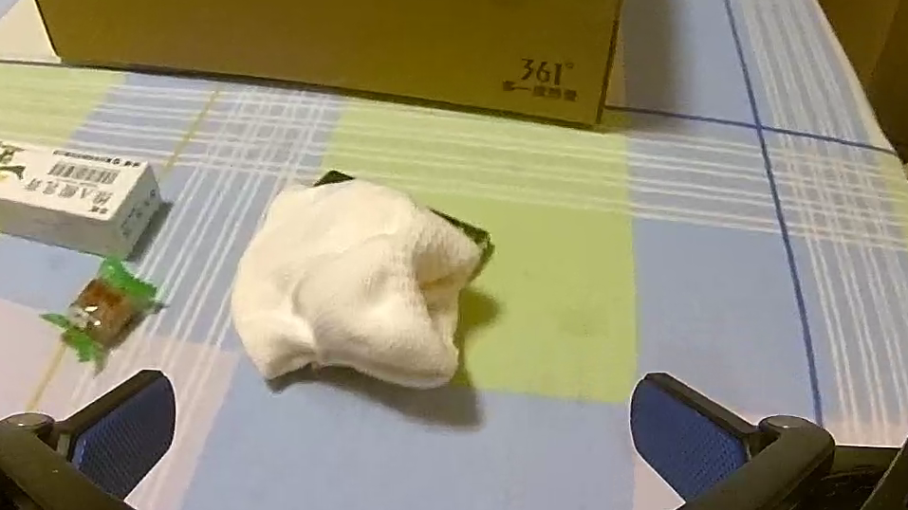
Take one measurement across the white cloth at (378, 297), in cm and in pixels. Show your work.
Real size ≈ 8.8 cm
Edge pixels: (240, 258), (459, 320)
Apparent size = √((459 - 240)² + (320 - 258)²) = 228 px
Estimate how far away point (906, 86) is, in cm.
77.8
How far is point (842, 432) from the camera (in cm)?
22.1
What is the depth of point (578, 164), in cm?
32.9
